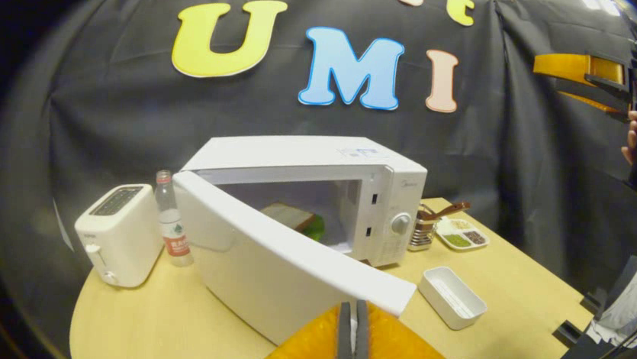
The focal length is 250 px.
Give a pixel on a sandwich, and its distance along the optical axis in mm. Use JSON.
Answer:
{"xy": [292, 216], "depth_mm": 575}

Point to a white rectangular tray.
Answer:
(450, 295)

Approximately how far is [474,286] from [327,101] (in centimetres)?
74.3

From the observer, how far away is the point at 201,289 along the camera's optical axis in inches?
16.32

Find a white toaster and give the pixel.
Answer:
[117, 233]

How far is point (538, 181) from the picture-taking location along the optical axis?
726 millimetres

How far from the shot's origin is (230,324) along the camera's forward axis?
0.341 metres

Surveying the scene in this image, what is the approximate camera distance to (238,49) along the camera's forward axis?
1.967ft

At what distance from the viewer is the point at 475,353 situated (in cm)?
25.3

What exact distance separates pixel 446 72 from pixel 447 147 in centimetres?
37.6

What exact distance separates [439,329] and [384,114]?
770 mm

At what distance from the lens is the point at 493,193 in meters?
0.945

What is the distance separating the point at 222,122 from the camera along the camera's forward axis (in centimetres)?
67.3

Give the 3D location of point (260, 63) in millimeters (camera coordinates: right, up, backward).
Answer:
(-187, 400, -656)

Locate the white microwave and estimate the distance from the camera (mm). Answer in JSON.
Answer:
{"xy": [390, 199], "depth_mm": 437}

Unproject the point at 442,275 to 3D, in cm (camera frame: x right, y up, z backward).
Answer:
(27.2, -24.3, -45.6)

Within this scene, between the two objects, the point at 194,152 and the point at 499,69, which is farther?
the point at 499,69

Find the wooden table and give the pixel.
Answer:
[155, 344]

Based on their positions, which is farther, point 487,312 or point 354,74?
point 354,74

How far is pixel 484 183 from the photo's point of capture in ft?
3.142

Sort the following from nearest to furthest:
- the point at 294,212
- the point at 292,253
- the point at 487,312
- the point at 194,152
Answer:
the point at 292,253 < the point at 487,312 < the point at 294,212 < the point at 194,152

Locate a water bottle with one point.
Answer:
(172, 221)

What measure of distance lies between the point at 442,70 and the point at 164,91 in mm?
1007
